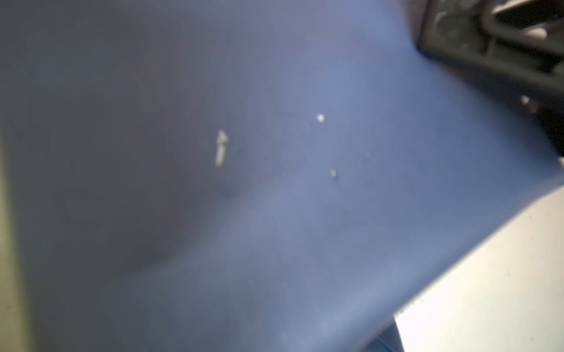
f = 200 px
Pixel [413, 302] is at a depth of 12.5 cm.
Pixel [459, 279] is at a depth of 14.2 cm.
Pixel [481, 284] is at a depth of 14.8 cm.
Pixel [472, 337] is at a depth of 13.4 cm.
Pixel [495, 255] is at a depth of 16.1 cm.
Pixel [291, 283] is at a depth of 8.8 cm.
Between pixel [243, 301] and pixel [459, 279], the distance is 15.8 cm.
The distance from the camera to pixel [243, 301] is 8.3 cm.
